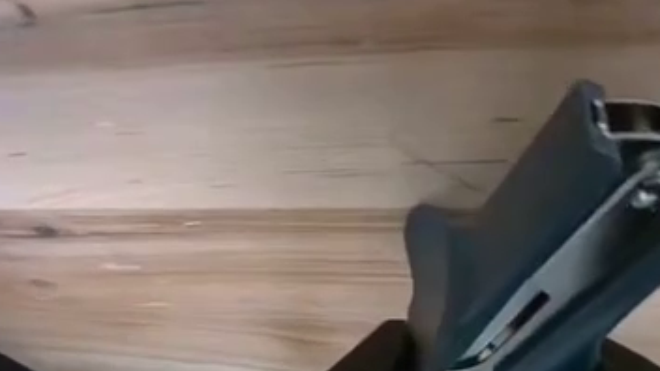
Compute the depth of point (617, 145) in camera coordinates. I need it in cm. I'd estimate 5.9 centimetres.
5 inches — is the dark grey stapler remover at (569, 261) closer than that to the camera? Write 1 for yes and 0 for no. 1
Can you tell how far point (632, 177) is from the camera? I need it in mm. The camera is 59 millimetres from point (632, 177).
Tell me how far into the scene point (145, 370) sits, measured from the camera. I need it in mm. I'd estimate 205 millimetres.
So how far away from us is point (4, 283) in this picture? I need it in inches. The camera is 6.6 inches from point (4, 283).
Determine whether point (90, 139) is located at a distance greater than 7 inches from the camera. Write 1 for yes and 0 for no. 0
